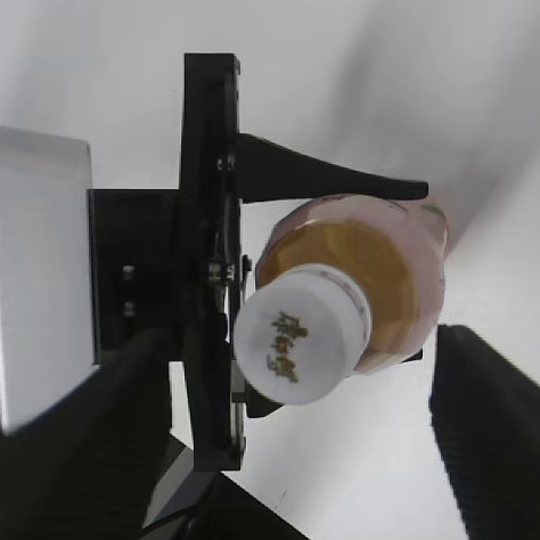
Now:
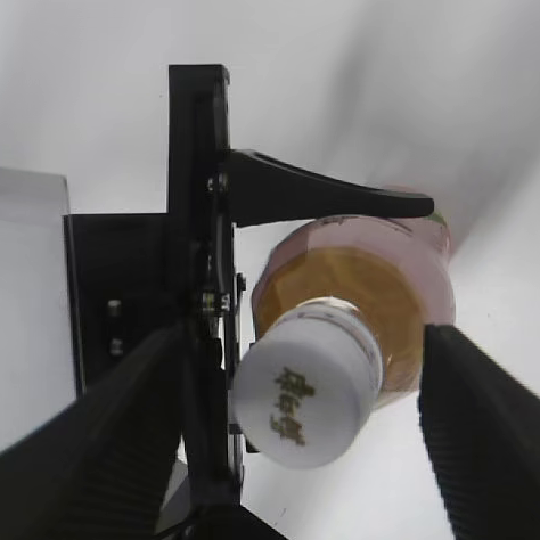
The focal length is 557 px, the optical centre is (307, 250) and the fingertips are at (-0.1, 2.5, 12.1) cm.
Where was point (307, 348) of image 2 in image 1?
[302, 294]
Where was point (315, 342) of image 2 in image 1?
[309, 290]
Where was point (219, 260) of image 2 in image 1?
[225, 234]
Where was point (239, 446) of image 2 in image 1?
[241, 415]
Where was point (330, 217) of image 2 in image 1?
[331, 195]
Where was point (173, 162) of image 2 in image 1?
[186, 142]
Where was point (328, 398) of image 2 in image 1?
[319, 339]
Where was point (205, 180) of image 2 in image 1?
[215, 160]
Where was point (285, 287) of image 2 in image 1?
[286, 255]
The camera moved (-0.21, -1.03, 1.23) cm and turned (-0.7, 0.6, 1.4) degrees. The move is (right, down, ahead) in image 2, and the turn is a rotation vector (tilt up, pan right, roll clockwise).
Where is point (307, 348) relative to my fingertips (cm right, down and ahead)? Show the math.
Match in image 1: (302, 294)
Lens distortion: small
Corrected for the turn = (302, 294) rotated by (0.7, -0.6, -1.4) degrees = (297, 287)
Parallax in y = 287 − 348 = -61 px
Pixels from centre = 287 − 250 = 37 px
Depth = (focal length × move down − pixels from centre × move ahead) ÷ parallax = (557 × (-1.03) − 37 × 1.23) ÷ (-61) = (-573.71 − 45.51) ÷ (-61) = -619.22 ÷ (-61) = 10.2 cm
Right of the camera = (x − centre x) × depth ÷ focal length = (307 − 307) × 10.2 ÷ 557 = 0.0 cm
Down from the camera = (y − centre y) × depth ÷ focal length = (348 − 250) × 10.2 ÷ 557 = 1.8 cm
From the fingertips = (right, down, depth) − fingertips = (0.0, 1.8, 10.2) − (-0.1, 2.5, 12.1) = (0.1, -0.7, -1.9) cm
Is that point where the fingertips would close? maybe
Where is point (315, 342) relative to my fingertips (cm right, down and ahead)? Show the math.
Match in image 1: (309, 290)
Lens distortion: small
Corrected for the turn = (309, 290) rotated by (0.7, -0.6, -1.4) degrees = (304, 283)
Parallax in y = 283 − 342 = -59 px
Pixels from centre = 283 − 250 = 33 px
Depth = (focal length × move down − pixels from centre × move ahead) ÷ parallax = (557 × (-1.03) − 33 × 1.23) ÷ (-59) = (-573.71 − 40.59) ÷ (-59) = -614.3 ÷ (-59) = 10.4 cm
Right of the camera = (x − centre x) × depth ÷ focal length = (315 − 307) × 10.4 ÷ 557 = 0.1 cm
Down from the camera = (y − centre y) × depth ÷ focal length = (342 − 250) × 10.4 ÷ 557 = 1.7 cm
From the fingertips = (right, down, depth) − fingertips = (0.1, 1.7, 10.4) − (-0.1, 2.5, 12.1) = (0.2, -0.8, -1.7) cm
Is that point where the fingertips would close? maybe
